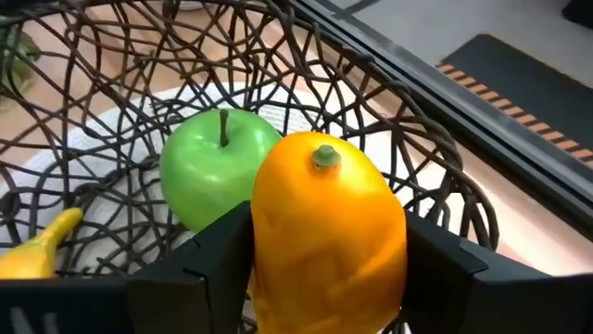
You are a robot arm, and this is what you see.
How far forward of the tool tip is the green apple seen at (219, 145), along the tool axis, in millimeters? 69 millimeters along the approach axis.
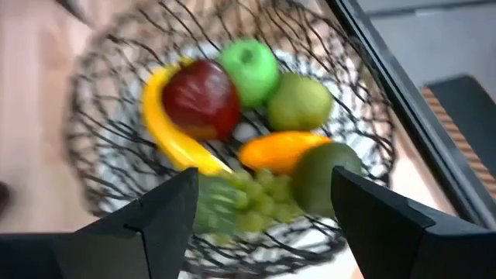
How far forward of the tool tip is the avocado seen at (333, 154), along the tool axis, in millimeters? 113 millimeters along the approach axis.
